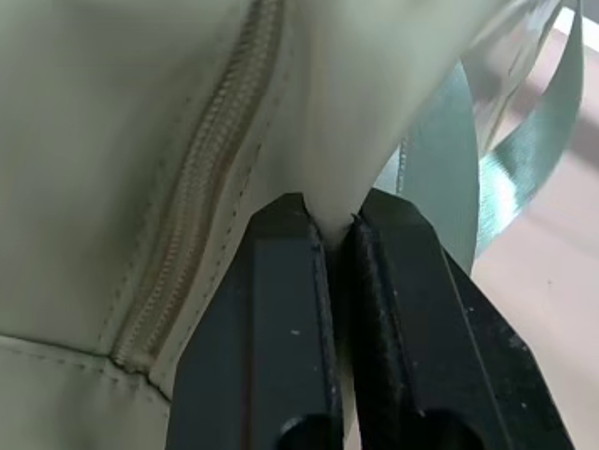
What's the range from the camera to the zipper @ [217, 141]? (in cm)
approximately 10.6 cm
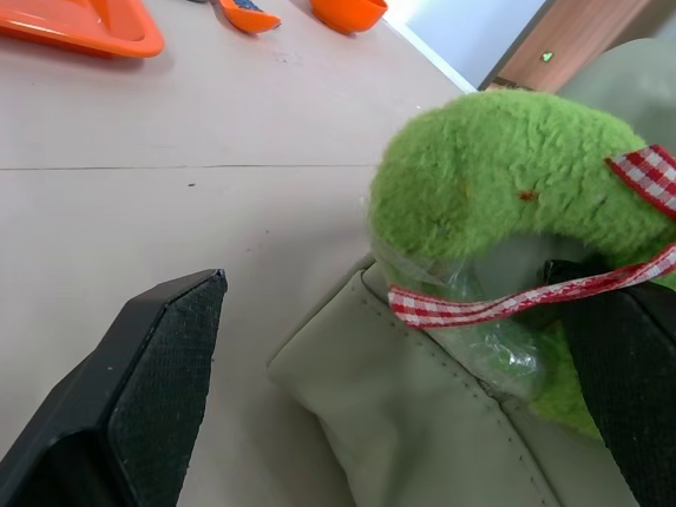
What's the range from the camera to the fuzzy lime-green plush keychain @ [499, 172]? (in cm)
approximately 8.3 cm
